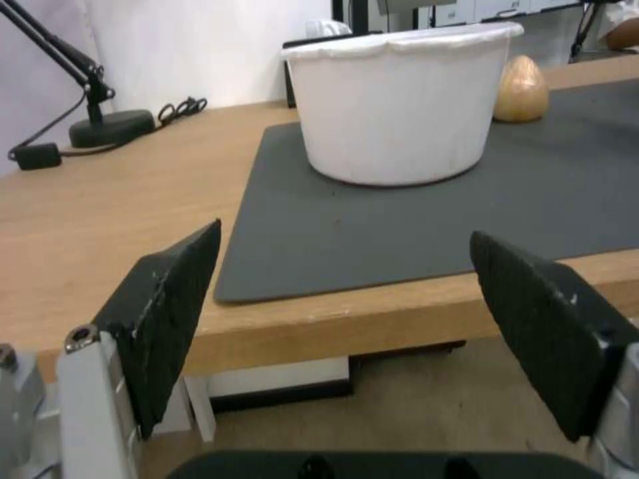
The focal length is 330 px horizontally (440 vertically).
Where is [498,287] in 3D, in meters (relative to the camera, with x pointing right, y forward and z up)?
(0.061, 0.110, -0.012)

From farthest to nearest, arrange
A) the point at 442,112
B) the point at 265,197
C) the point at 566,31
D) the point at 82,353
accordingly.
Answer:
1. the point at 566,31
2. the point at 265,197
3. the point at 442,112
4. the point at 82,353

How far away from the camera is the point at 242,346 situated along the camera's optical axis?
194 mm

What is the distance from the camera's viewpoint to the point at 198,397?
3.392 ft

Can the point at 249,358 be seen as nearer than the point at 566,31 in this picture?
Yes

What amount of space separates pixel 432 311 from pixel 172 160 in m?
0.418

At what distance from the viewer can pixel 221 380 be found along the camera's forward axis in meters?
1.117

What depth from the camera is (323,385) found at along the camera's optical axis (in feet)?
3.750

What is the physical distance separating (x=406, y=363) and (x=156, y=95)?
1.048 meters

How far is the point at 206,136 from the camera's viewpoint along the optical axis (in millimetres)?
570

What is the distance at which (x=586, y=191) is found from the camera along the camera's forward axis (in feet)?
0.891

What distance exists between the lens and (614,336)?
0.072 meters

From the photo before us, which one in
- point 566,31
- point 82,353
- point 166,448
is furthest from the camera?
point 566,31

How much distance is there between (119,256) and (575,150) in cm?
45.5

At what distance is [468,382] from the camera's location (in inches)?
44.64

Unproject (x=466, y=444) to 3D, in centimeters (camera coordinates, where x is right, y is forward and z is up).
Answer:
(45.0, 97.5, -46.3)

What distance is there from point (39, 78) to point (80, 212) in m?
0.569

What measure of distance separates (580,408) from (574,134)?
0.402 metres

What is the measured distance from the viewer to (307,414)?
43.57 inches

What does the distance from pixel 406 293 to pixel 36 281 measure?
11.28 inches

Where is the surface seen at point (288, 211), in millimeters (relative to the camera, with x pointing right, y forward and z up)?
(-27, 295, 20)

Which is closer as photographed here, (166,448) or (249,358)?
(249,358)
